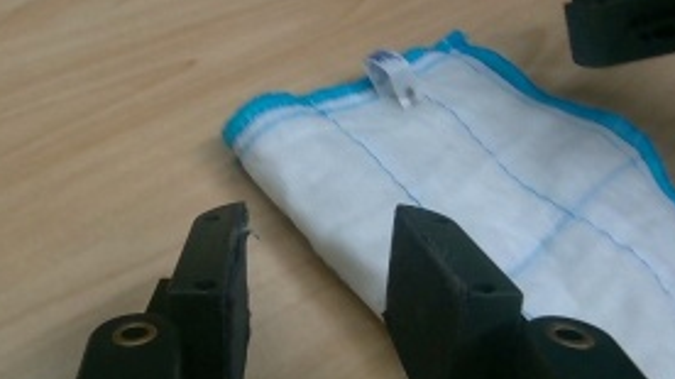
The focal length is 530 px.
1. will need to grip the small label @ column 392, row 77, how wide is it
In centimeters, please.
1.5 centimeters
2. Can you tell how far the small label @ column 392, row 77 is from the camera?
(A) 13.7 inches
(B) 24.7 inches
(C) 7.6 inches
C
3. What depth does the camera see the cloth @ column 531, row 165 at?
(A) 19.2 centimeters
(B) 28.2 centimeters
A
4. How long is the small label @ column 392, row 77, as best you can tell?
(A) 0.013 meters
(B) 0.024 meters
B
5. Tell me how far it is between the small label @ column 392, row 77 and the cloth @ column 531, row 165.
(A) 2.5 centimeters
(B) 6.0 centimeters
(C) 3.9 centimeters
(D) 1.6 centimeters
B
